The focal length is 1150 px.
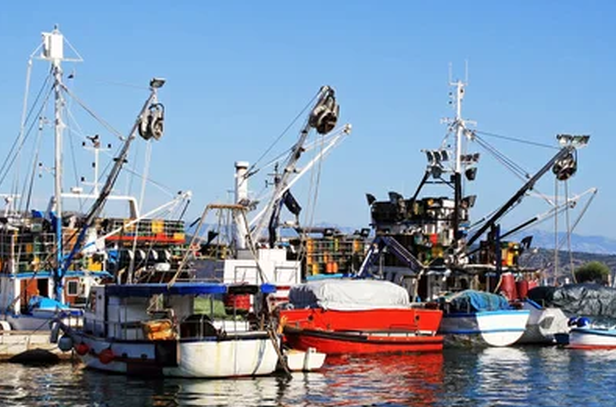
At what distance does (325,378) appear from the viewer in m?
50.9

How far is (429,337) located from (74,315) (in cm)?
1927

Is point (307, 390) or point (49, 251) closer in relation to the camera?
point (307, 390)

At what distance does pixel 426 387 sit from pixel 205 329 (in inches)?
384

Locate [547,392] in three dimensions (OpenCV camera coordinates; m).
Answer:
(10.00, 7.86, 47.70)

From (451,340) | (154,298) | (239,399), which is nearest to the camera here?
(239,399)

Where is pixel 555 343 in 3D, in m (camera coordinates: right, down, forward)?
(15.73, 8.88, 72.59)

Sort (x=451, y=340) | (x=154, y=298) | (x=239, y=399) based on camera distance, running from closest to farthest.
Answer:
(x=239, y=399) < (x=154, y=298) < (x=451, y=340)

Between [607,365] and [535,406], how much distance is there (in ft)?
60.4

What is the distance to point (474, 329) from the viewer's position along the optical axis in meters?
68.7

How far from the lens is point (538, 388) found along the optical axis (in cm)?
4886

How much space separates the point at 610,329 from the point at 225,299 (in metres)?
30.5

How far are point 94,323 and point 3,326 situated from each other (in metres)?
9.84

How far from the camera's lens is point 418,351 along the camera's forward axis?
6313 centimetres

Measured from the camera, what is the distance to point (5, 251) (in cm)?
7030

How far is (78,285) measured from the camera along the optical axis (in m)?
71.0

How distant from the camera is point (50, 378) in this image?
51472mm

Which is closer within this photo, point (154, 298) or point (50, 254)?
point (154, 298)

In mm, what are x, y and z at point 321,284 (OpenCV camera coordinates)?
(764, 4617, 65908)

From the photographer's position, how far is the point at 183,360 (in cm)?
4823

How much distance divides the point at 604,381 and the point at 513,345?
65.8ft

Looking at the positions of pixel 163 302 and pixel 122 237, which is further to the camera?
pixel 122 237

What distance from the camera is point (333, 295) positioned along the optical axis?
64.8 metres
